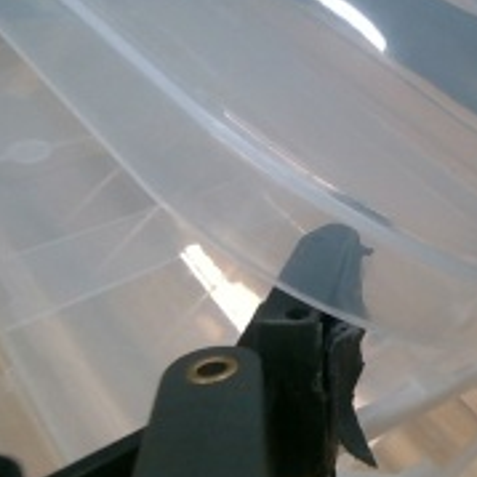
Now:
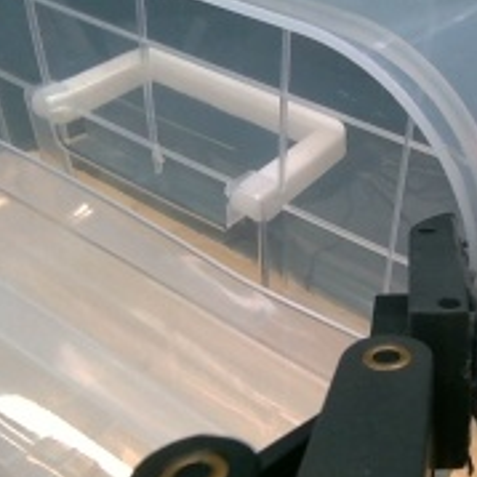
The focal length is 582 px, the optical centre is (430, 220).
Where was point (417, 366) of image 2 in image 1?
on the gripper
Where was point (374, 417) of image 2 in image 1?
on the gripper
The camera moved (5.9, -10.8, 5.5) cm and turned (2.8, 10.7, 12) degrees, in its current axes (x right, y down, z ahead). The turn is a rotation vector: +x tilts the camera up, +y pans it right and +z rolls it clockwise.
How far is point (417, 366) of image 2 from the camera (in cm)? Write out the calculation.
Same point in image 1: it moves with the camera, so can't triangulate
Depth ≈ 7.0 cm
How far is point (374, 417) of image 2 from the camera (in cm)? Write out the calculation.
Same point in image 1: it moves with the camera, so can't triangulate
Depth ≈ 6.2 cm
